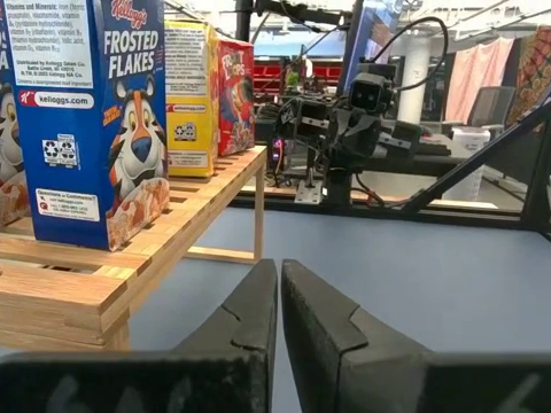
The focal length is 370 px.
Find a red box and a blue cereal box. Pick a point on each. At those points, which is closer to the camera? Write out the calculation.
Red box: pixel (235, 51), depth ≈ 40.0 cm
Blue cereal box: pixel (85, 41), depth ≈ 14.5 cm
Depths: 14.5 < 40.0
Closer to the camera: blue cereal box
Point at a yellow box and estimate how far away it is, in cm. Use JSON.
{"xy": [192, 56], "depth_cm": 28.4}
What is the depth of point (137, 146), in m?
0.185
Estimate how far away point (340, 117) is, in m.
0.551
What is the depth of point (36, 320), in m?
0.137
